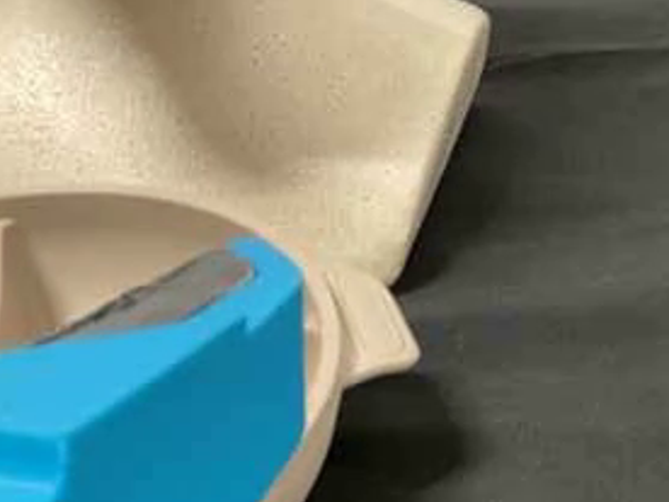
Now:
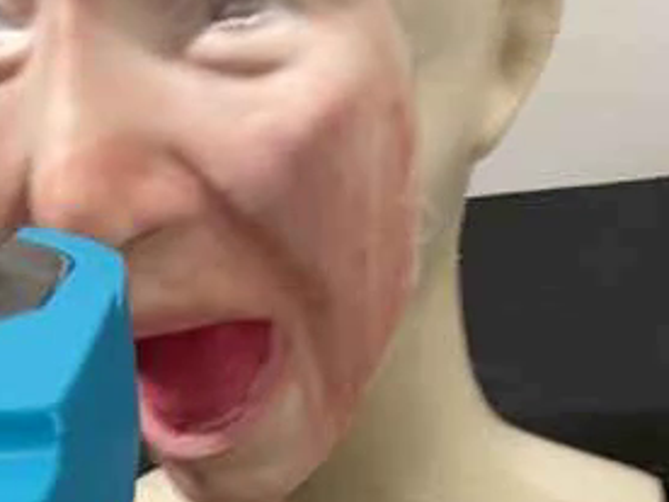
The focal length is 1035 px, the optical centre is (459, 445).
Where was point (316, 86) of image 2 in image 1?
out of view
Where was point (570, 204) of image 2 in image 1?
out of view
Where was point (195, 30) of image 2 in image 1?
out of view
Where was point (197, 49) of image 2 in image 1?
out of view
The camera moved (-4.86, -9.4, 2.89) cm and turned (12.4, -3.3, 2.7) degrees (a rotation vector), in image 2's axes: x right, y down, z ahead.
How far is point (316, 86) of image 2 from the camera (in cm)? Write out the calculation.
Same point in image 1: out of view, so can't triangulate
Depth ≈ 21.4 cm
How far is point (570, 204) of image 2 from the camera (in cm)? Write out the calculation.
Same point in image 1: out of view, so can't triangulate
Depth ≈ 92.2 cm
